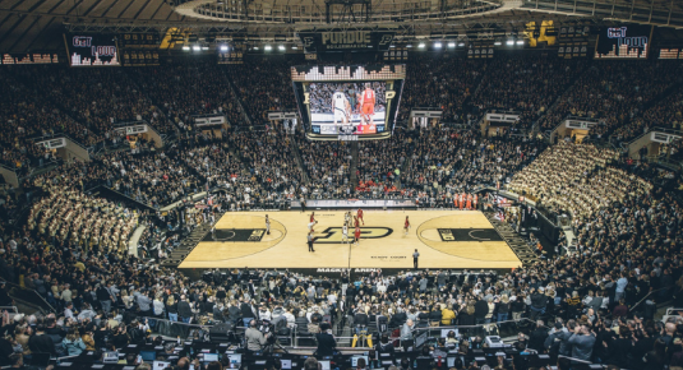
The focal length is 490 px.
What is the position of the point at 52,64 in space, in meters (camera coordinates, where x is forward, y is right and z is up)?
(42.77, -25.11, 10.50)

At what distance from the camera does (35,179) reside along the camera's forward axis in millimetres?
29397

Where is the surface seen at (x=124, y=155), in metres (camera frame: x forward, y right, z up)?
(37.76, -16.71, 2.31)

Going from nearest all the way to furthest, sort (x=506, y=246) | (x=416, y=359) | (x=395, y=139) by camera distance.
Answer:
(x=416, y=359) → (x=506, y=246) → (x=395, y=139)

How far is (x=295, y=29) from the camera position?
32481 mm

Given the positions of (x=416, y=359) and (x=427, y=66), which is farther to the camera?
(x=427, y=66)

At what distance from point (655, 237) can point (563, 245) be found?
7.44m

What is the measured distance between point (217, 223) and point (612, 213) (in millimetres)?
24903

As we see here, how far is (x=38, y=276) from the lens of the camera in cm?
1717

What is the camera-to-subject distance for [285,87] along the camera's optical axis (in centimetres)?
5075

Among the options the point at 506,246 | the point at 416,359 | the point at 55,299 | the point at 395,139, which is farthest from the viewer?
the point at 395,139

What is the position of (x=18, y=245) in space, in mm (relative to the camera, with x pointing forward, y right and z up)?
(20045, -13154, -2470)

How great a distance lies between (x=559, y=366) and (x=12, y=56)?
45798 mm

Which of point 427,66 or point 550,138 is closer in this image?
point 550,138

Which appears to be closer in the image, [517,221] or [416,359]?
[416,359]

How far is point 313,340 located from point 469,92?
129 feet

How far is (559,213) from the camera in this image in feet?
98.9

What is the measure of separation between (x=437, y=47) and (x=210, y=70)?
23.4 metres

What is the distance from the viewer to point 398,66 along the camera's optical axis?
36731 mm

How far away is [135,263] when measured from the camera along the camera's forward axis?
78.5ft

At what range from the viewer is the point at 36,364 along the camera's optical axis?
10896mm

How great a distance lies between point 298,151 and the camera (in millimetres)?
44539

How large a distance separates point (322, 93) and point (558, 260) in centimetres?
2403
